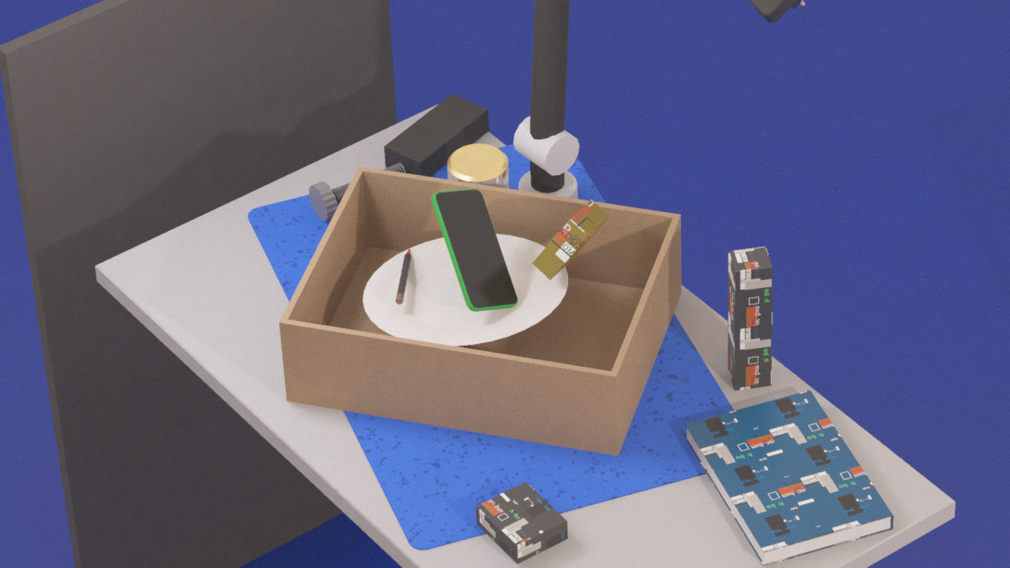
Can you tell how far the book at pixel [788, 477] is from the camera? In feet, please. A rough figure will do. Number only. 14
Could you estimate how far the spot at pixel [688, 229] is from the camera? In feet, please. A rough figure will do. Number only. 19
Which one's nearer, the spot at pixel [959, 142] or the pen at pixel [403, 278]? pen at pixel [403, 278]
Estimate the distance between the camera and the box at pixel [570, 239]. In feet, please. A rough figure will do. Number only. 14
how far is it the pen at pixel [403, 278] to the spot at pixel [630, 267]
In feet, please. A rough figure will do. Number only. 1
Any idea how far the box at pixel [570, 239] is from the spot at pixel [688, 278]? In feet, please. A rough figure will do. Number only. 5
